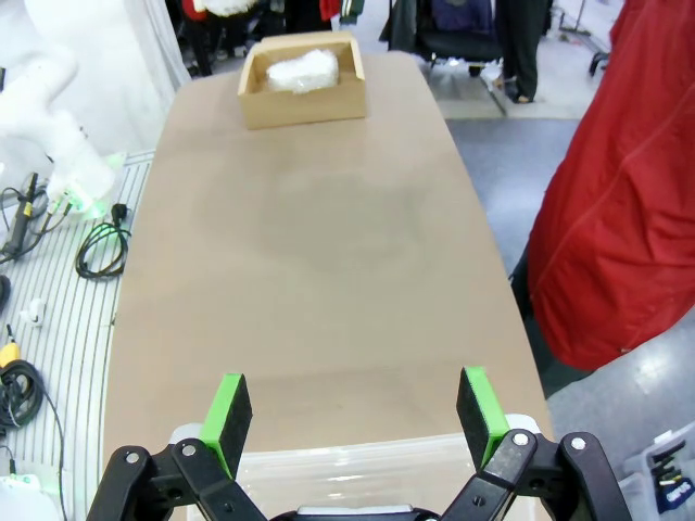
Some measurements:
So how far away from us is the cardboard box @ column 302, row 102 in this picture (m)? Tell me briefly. I'd estimate 0.707 meters.
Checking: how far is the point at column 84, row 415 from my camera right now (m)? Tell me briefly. Maybe 0.586 meters.
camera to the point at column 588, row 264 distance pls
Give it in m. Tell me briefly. Depth: 0.509 meters.
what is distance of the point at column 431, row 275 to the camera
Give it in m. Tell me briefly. Roughly 0.554 meters from the viewpoint.
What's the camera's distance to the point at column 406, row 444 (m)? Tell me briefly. It's about 0.434 meters away.
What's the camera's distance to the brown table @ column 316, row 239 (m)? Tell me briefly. Maybe 0.599 meters.
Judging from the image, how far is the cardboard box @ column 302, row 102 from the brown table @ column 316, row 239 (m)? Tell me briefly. Estimated: 0.296 meters.
